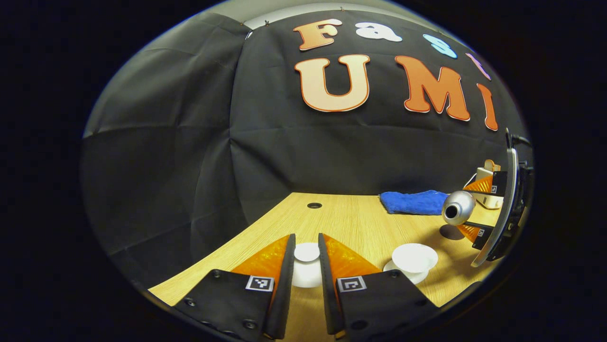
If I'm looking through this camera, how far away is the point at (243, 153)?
26.3 inches
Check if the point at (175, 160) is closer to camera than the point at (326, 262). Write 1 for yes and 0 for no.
0
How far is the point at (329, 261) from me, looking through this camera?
3.8 inches
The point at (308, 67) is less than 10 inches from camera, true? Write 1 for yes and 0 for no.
0
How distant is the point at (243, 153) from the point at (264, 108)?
10.2 inches
